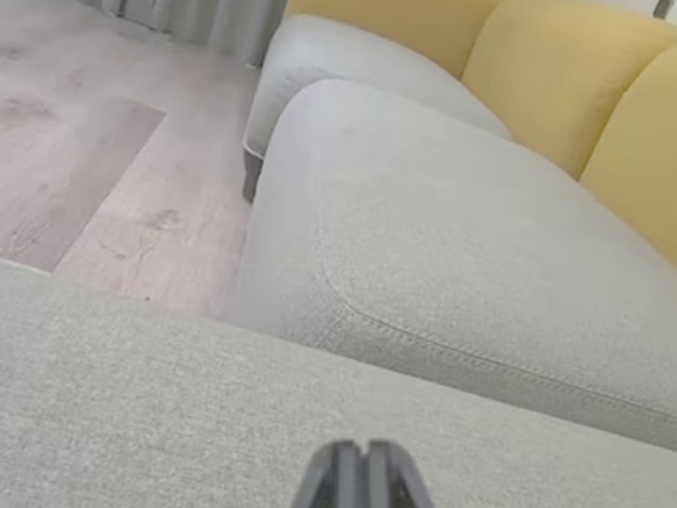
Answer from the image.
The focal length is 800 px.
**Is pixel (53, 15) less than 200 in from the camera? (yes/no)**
Yes

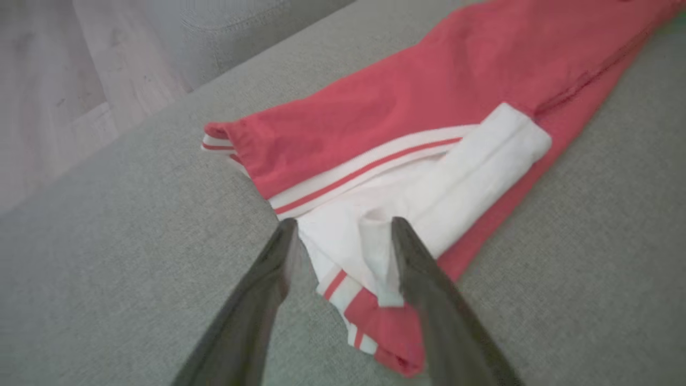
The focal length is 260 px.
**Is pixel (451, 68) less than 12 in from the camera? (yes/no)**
Yes

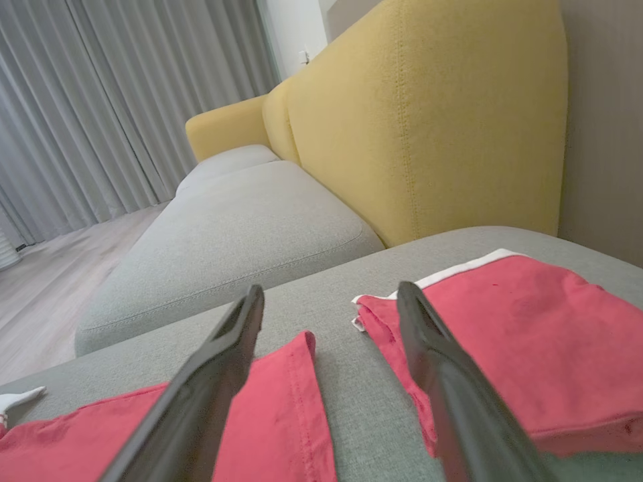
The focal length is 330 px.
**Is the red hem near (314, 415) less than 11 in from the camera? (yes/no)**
Yes

